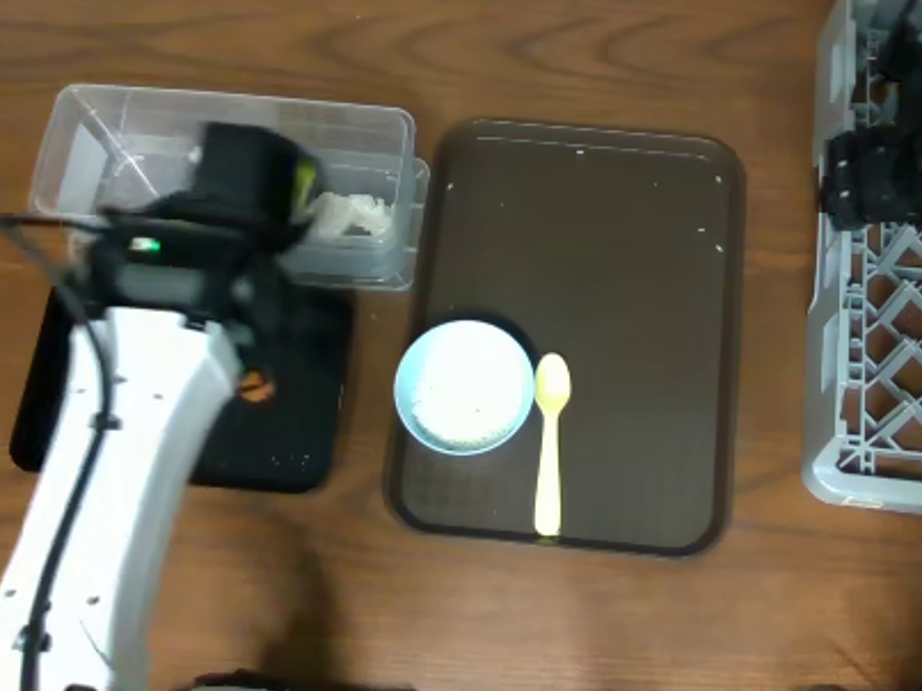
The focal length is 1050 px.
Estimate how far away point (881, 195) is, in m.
0.704
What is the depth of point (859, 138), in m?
0.706
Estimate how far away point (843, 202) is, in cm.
72.8
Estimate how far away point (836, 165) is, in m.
0.722
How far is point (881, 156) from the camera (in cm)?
70.5
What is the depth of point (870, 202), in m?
0.702
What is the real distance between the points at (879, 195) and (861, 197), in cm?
1.2
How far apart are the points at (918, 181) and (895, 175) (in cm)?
2.7
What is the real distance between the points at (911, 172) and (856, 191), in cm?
4.6
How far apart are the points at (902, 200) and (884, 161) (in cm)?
2.9
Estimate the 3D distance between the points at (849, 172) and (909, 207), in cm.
4.7
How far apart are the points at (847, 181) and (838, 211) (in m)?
0.021
